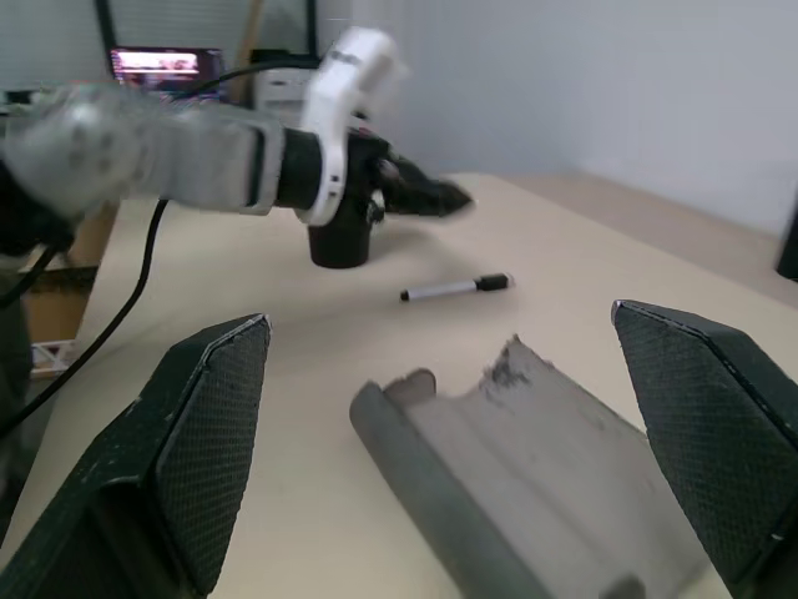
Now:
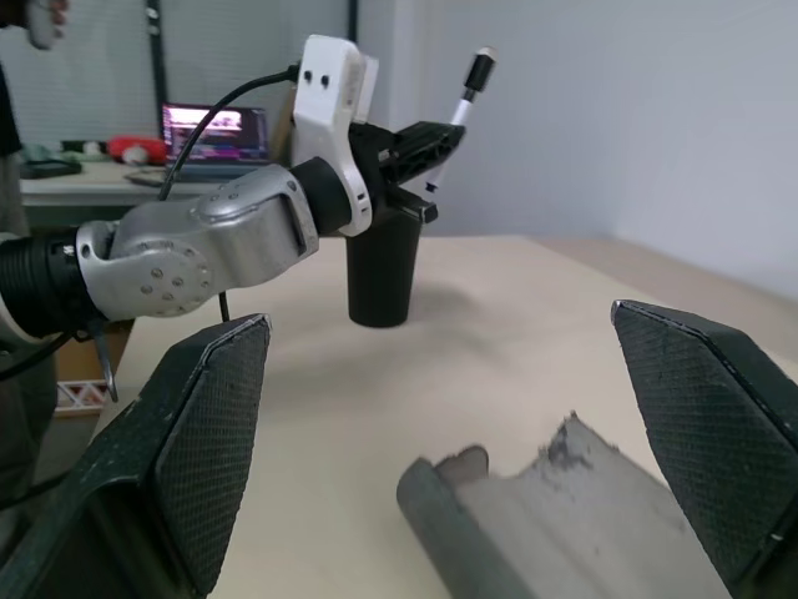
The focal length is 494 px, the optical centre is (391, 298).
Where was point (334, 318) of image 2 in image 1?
[297, 263]
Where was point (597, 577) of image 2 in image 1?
[529, 476]
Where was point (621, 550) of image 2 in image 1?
[553, 453]
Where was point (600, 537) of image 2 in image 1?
[535, 443]
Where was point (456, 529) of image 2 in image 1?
[401, 442]
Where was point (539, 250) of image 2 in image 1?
[502, 186]
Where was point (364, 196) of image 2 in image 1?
moved
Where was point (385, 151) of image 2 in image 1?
moved
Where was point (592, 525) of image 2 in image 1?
[529, 434]
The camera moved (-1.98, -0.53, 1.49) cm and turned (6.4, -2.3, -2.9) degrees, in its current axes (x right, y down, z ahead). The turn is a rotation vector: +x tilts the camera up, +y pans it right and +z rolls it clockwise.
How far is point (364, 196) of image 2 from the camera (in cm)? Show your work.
Same point in image 1: it moved, so can't triangulate
Depth by eye ≈ 31.5 cm
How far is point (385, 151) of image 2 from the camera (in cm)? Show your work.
Same point in image 1: it moved, so can't triangulate
Depth by eye ≈ 33.3 cm
